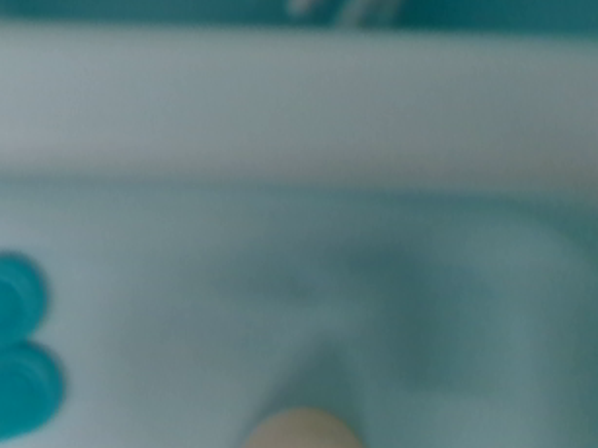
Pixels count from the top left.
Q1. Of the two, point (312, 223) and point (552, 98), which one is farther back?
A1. Point (312, 223).

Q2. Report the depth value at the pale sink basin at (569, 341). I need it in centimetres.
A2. Approximately 18.9 cm.

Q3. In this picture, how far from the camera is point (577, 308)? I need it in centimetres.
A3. Approximately 18.6 cm.

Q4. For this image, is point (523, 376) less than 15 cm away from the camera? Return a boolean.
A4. False

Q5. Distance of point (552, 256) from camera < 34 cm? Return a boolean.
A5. True

